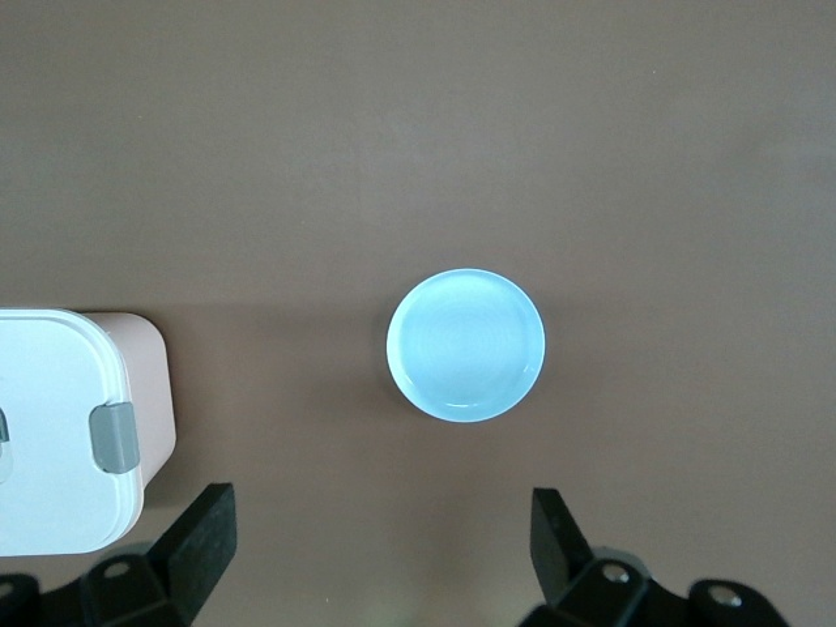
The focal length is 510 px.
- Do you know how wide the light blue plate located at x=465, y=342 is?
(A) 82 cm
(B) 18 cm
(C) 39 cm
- B
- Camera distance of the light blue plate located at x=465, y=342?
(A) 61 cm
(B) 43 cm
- A
